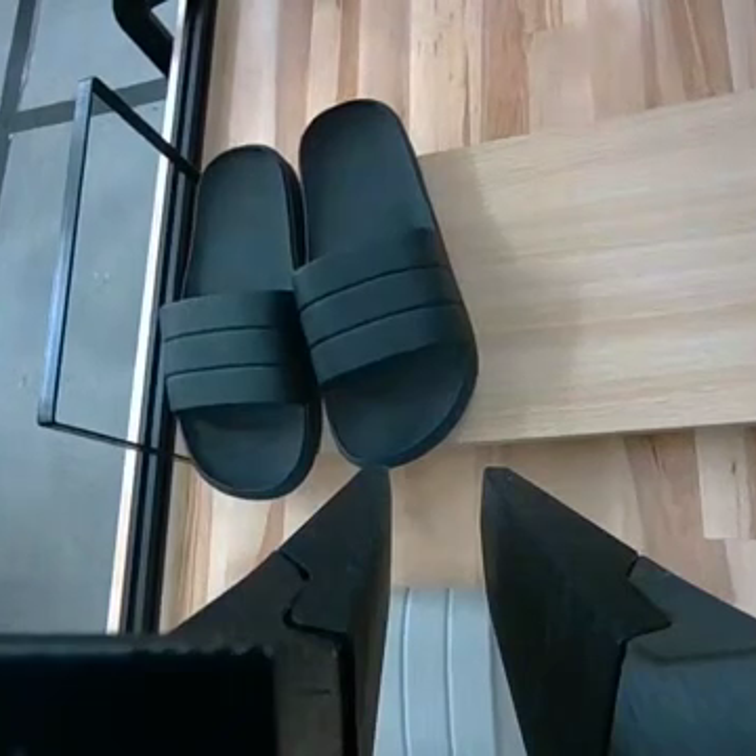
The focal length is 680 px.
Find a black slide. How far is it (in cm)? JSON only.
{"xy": [387, 328], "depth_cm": 38.2}
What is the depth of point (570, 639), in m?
0.07
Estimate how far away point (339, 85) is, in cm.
56.2
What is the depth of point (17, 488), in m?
1.75
